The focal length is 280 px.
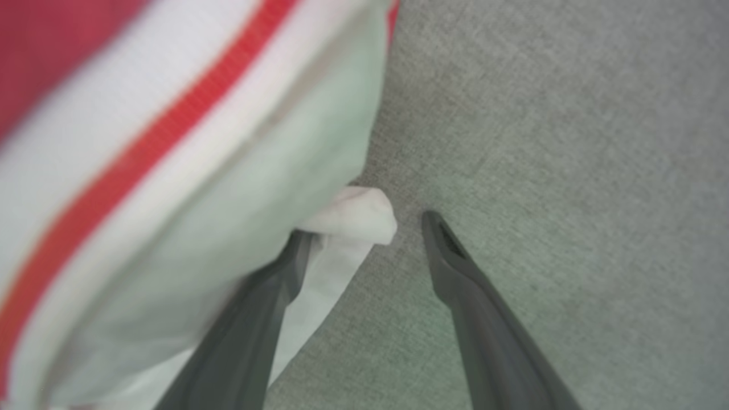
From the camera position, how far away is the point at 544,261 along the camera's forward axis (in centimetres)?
11.1

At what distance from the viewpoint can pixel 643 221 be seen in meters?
0.113

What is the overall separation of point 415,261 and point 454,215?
0.074 ft

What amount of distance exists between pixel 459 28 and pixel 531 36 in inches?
1.03

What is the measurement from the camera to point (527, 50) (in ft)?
0.306

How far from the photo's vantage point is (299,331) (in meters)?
0.106

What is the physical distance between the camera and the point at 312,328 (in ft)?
0.351

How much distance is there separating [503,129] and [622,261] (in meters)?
0.083

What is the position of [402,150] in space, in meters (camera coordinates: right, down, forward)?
(0.013, -0.018, 0.095)

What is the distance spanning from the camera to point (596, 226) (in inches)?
4.34

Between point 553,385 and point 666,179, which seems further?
point 666,179

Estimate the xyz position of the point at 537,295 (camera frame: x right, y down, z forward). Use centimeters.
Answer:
(7.3, 3.9, 11.4)

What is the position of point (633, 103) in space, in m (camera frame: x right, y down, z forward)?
(0.104, -0.038, 0.102)

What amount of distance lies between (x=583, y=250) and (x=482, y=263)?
1.75 inches

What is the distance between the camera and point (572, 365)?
125 mm

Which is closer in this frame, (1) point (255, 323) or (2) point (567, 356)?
(1) point (255, 323)

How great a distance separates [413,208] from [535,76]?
62 mm

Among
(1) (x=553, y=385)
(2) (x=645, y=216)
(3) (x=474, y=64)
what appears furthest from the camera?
(2) (x=645, y=216)

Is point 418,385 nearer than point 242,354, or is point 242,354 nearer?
point 242,354

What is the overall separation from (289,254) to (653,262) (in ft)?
0.514

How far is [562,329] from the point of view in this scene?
120mm

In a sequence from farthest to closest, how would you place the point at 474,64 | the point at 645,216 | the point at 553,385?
the point at 645,216, the point at 474,64, the point at 553,385

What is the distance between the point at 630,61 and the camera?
0.324 feet
